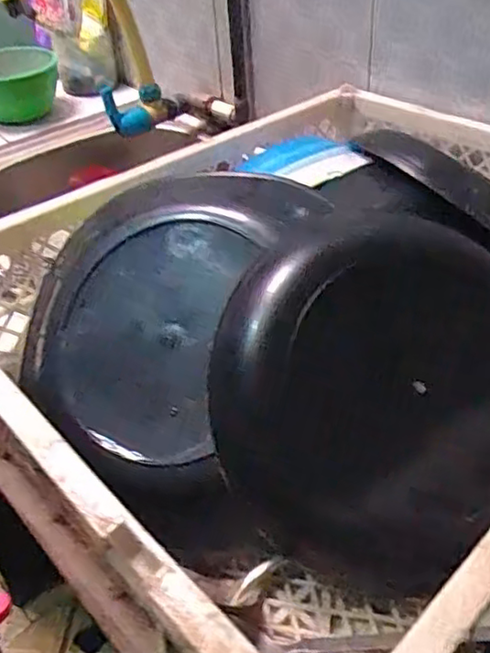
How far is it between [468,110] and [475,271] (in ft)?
0.981

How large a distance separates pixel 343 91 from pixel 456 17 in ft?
0.448

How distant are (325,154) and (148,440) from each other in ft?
0.886

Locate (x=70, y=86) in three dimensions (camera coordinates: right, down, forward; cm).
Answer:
(-27.3, -37.8, 99.2)

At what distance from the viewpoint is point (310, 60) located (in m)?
0.729

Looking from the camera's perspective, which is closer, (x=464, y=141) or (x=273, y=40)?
(x=464, y=141)

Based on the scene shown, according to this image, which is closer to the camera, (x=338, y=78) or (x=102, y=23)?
(x=338, y=78)

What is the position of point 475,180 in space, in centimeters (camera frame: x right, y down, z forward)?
(16.3, -10.3, 44.2)

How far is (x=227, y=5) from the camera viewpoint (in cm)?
78.2

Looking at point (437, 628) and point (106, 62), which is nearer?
point (437, 628)

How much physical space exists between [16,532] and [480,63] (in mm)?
958

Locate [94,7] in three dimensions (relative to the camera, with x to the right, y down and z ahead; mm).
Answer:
(-231, -490, 962)

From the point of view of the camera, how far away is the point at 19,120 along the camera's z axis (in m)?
0.928

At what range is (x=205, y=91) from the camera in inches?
34.60

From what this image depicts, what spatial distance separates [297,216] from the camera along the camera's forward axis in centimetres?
40.5

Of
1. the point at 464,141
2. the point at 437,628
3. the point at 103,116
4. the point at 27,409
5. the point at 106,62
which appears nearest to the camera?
the point at 437,628

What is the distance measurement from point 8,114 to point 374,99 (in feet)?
1.808

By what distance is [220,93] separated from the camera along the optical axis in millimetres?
863

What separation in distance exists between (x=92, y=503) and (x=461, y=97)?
1.742 feet

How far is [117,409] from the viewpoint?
387 millimetres

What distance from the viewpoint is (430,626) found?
0.783 feet

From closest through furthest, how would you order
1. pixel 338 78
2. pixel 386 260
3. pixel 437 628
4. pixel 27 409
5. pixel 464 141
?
pixel 437 628
pixel 27 409
pixel 386 260
pixel 464 141
pixel 338 78

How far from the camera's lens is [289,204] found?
1.345ft
